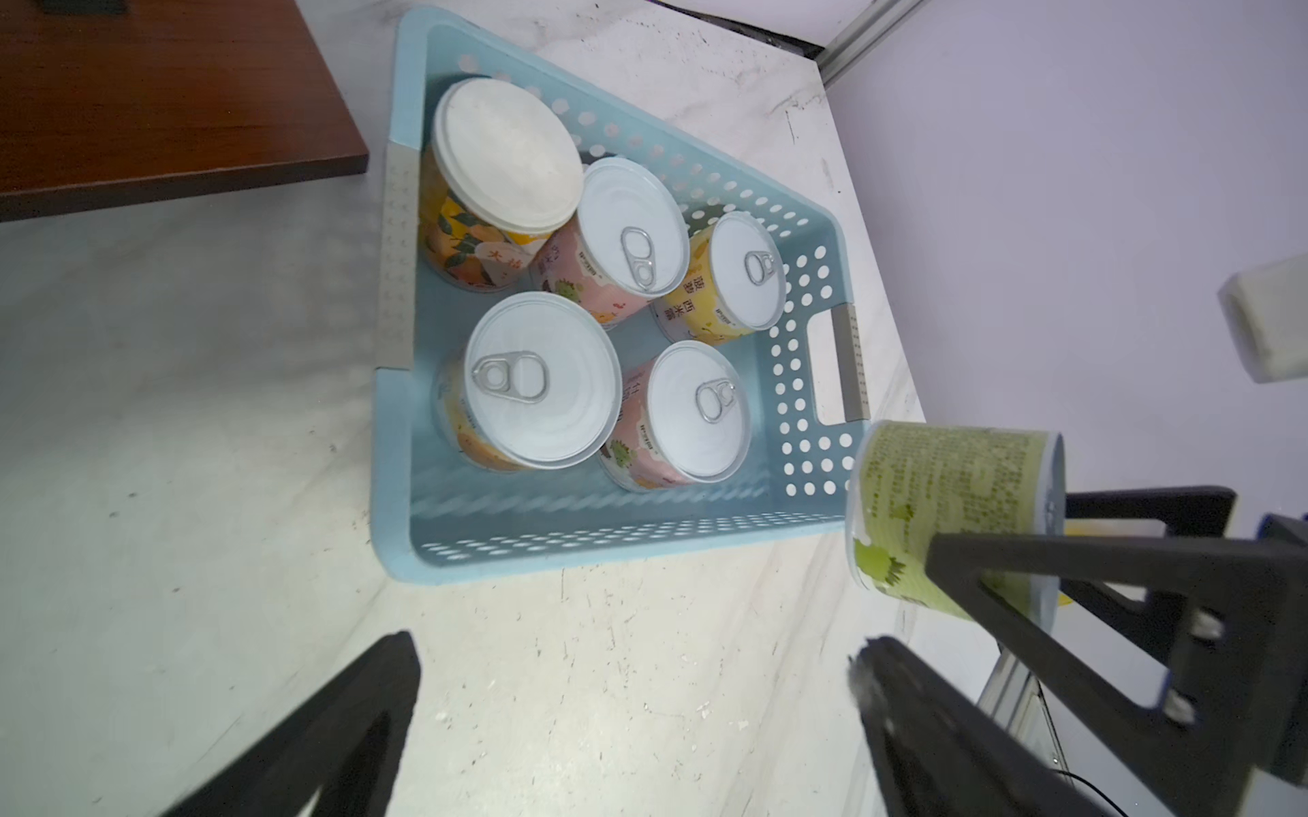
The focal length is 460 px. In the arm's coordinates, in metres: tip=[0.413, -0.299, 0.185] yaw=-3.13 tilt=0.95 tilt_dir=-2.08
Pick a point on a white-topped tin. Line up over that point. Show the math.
White-topped tin: pixel (505, 152)
Where the gripper would land: (452, 605)
Error right in the picture ≈ -0.019 m, after correcting for the viewing angle (in raw pixels, the point is right of the landing spot)
Error up in the picture ≈ 0.176 m
Picture right, in the arm's axes = (cos(yaw), sin(yaw)) = (cos(-3.13), sin(-3.13)) = (-1.000, -0.012)
Picture up, in the arm's axes = (-sin(yaw), cos(yaw)) = (0.012, -1.000)
Move = error right × picture right + error up × picture up = -0.019 × (-1.000, -0.012) + 0.176 × (0.012, -1.000) = (0.021, -0.176) m
Target = tip + move = (0.413, -0.299) + (0.021, -0.176) = (0.434, -0.475) m
Length of the move = √(0.021² + (-0.176)²) = 0.177 m
Lined up to begin with (within 0.02 m)? 0.177 ≥ 0.02, so no
